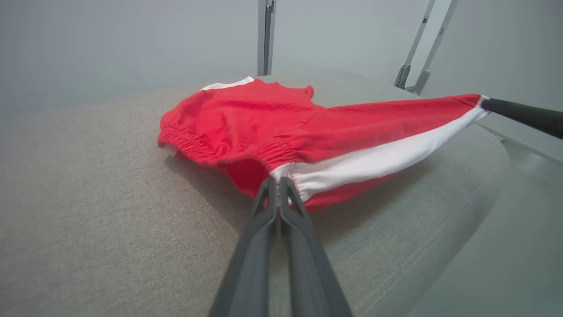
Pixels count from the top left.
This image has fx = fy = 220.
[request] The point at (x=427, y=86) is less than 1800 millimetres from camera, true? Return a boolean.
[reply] True
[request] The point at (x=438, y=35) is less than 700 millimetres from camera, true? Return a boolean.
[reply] False
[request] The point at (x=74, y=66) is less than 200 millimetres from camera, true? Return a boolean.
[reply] False
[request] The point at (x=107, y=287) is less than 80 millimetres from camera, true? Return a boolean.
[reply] False
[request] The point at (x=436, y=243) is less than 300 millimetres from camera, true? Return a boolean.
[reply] True
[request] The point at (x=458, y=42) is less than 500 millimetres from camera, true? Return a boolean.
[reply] False
